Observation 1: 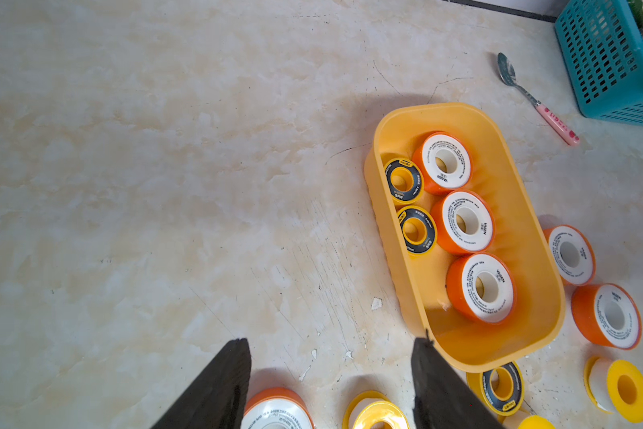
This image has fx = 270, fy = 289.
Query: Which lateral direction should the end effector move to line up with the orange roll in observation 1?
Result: right
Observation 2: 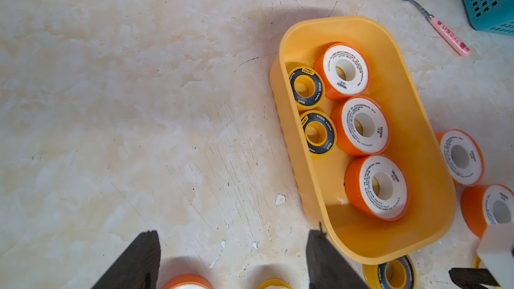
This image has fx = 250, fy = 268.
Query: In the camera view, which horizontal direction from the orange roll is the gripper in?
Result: left
